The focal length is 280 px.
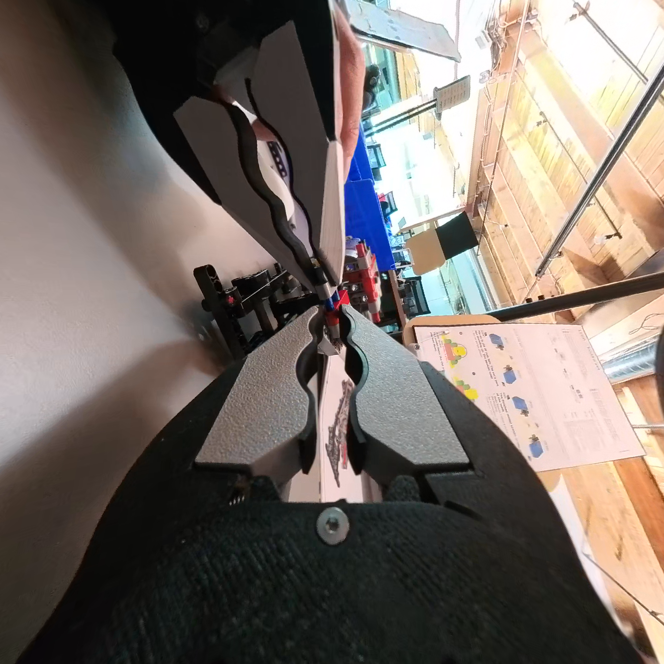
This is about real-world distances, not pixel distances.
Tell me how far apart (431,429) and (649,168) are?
4600mm

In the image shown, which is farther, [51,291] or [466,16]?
[466,16]

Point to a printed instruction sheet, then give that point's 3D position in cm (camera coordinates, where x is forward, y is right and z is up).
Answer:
(521, 388), at (54.1, 36.8, -10.9)

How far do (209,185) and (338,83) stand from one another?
7.1cm

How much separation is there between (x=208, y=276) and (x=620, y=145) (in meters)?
4.072

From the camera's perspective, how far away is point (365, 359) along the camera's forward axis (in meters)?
0.095

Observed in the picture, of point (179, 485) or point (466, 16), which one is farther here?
point (466, 16)

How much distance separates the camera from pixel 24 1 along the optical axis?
106 millimetres

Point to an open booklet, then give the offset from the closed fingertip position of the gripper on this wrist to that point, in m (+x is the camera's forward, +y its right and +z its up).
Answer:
(338, 420), offset (0.166, 0.007, -0.116)

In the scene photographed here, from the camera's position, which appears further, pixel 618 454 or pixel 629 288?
pixel 629 288

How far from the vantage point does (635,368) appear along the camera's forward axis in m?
2.635

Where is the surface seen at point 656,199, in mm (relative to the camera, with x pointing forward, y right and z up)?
(2827, 3294, 1343)

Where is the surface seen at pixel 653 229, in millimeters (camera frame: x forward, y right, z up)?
(2760, 3189, 1016)

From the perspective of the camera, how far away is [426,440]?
0.069m

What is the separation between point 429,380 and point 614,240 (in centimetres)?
510.8

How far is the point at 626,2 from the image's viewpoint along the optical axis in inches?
103.77

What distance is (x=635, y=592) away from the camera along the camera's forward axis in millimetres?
4278

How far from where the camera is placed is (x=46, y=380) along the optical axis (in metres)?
0.086

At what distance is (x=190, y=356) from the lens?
0.464 feet
